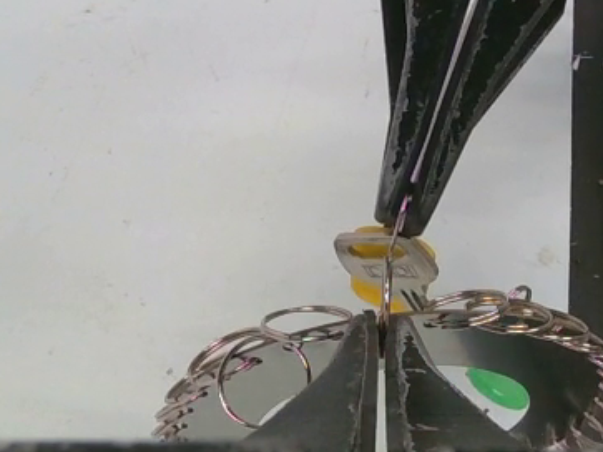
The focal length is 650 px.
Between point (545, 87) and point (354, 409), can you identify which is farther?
point (545, 87)

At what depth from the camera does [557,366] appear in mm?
177

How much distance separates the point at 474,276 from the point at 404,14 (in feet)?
1.011

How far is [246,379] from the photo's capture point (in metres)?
0.172

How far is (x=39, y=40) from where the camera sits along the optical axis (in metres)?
0.665

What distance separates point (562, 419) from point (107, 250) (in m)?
0.380

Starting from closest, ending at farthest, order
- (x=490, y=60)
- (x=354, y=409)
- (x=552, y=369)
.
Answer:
(x=354, y=409) → (x=490, y=60) → (x=552, y=369)

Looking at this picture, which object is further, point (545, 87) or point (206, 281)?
point (545, 87)

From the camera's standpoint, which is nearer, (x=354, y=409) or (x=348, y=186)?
(x=354, y=409)

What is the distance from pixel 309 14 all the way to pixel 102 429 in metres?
0.398

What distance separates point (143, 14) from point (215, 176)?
0.232 metres

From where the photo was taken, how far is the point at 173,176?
52.8 centimetres

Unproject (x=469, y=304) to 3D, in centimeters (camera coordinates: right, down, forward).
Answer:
(4.5, 2.1, 16.9)

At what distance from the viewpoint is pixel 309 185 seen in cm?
49.3

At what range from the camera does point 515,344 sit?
0.170 m

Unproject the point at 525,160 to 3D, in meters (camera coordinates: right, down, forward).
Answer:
(0.165, -0.049, 0.464)

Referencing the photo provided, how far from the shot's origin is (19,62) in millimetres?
652

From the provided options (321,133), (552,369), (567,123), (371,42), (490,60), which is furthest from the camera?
(371,42)

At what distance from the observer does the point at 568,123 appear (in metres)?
0.476

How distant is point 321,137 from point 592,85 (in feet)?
0.726

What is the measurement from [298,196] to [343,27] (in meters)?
0.191

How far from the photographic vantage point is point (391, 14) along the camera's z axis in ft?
0.451

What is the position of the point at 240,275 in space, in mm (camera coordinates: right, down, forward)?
(-41, 34, 460)
